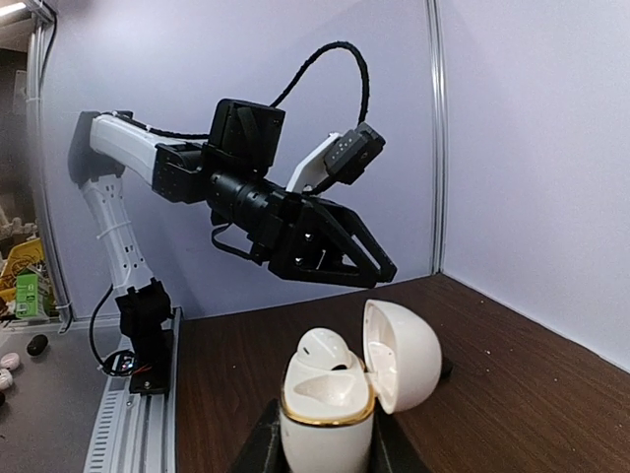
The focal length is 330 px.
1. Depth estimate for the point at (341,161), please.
approx. 26.8 cm
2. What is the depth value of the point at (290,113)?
approx. 72.9 cm
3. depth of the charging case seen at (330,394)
approx. 7.4 cm
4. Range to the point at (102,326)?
approx. 63.2 cm
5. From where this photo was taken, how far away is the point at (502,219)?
approx. 70.9 cm
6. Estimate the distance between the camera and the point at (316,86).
approx. 73.4 cm
